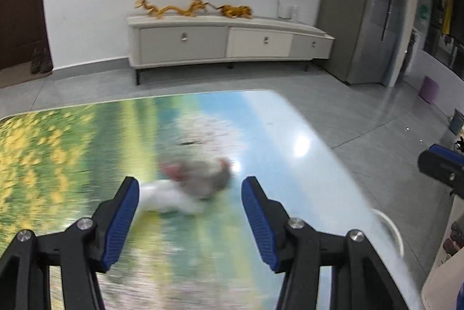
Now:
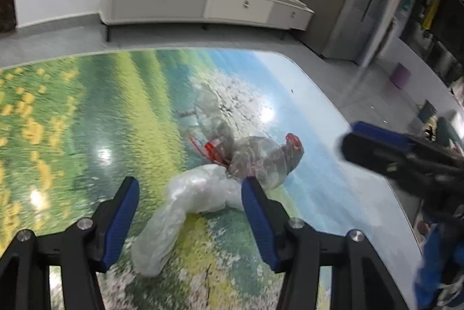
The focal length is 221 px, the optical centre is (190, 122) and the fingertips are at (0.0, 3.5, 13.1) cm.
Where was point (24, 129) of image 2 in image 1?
[52, 154]
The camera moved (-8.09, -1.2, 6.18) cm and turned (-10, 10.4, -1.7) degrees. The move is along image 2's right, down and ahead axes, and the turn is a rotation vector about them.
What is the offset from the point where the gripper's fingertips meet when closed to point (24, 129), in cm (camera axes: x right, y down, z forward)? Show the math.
Same point in image 1: (52, 154)
Lens distortion: noticeable, but triangulation still works here
Corrected for the turn = (52, 154) rotated by (10, -10.4, 1.7) degrees = (-10, 112)
Disparity in x = -10 - 24 = -34 px
Pixels from centre = -10 - 190 = -200 px
Depth = (focal length * move right - pixels from centre * move ahead) / disparity = (221 * (-8.09) - (-200) * 6.18) / (-34) = (-1787.89 - (-1236)) / (-34) = -551.89 / (-34) = 16.2 cm
Right of the camera ≈ -15.4 cm
Down from the camera ≈ 0.6 cm
Offset = (right, down, depth) - fingertips = (-15.4, 0.6, 16.2) - (0.0, 3.5, 13.1) = (-15.4, -2.9, 3.1) cm
Between the fingers? no
